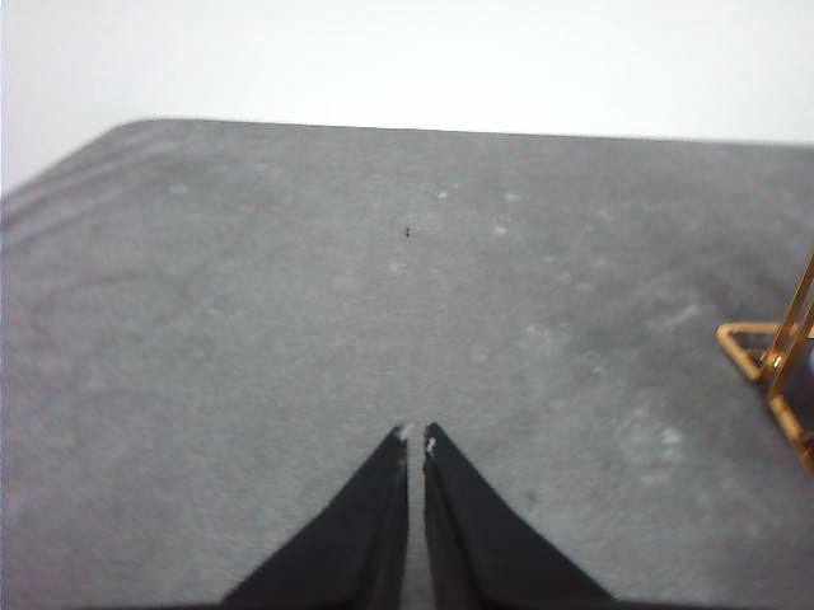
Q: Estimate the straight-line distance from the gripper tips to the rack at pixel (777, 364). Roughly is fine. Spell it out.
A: eleven inches
